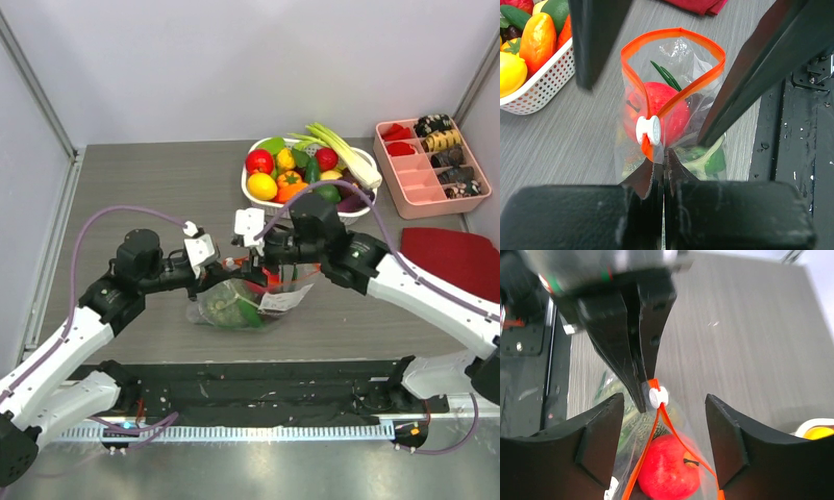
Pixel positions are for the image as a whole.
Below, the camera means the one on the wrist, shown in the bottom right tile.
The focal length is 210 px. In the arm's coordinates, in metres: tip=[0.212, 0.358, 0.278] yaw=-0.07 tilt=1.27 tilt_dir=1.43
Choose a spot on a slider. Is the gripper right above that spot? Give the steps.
Slider: pixel (656, 396)
Where the gripper would land: (662, 401)
Error right in the image ≈ -0.004 m
Error up in the image ≈ 0.004 m
Image right, in the arm's axes = (cos(yaw), sin(yaw)) = (cos(-0.07), sin(-0.07)) = (0.998, -0.070)
Image up, in the arm's axes = (-sin(yaw), cos(yaw)) = (0.070, 0.998)
Move = error right × image right + error up × image up = -0.004 × (0.998, -0.070) + 0.004 × (0.070, 0.998) = (-0.004, 0.004) m
Goal = tip + move = (0.212, 0.358) + (-0.004, 0.004) = (0.208, 0.362) m
Distance to move = √((-0.004)² + 0.004²) = 0.006 m
Lined up (within 0.02 m)? 0.006 < 0.02, so yes
